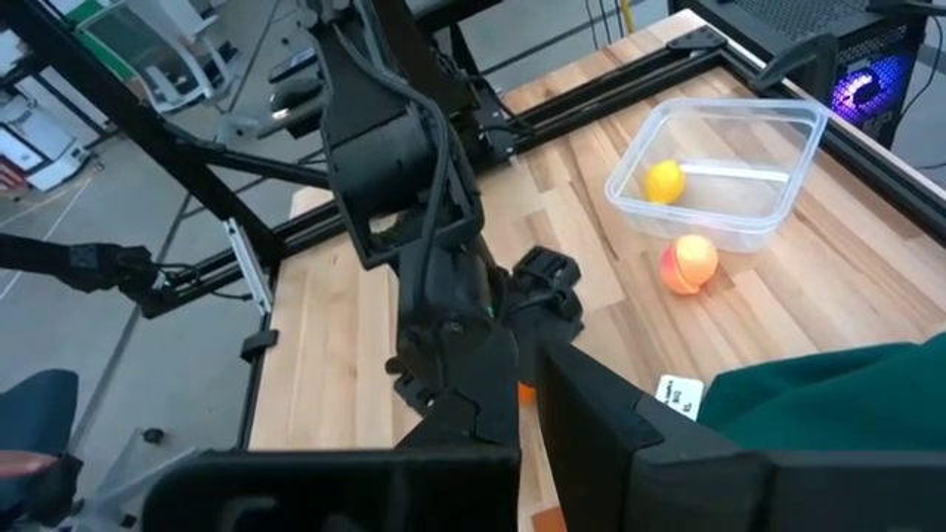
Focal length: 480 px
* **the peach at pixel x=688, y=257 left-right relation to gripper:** Right.
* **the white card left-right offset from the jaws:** Right 17 centimetres.
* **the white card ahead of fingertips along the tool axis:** 25 centimetres.
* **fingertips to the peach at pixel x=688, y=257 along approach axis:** 32 centimetres.
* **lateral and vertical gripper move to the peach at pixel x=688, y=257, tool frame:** Right 19 centimetres, down 9 centimetres.
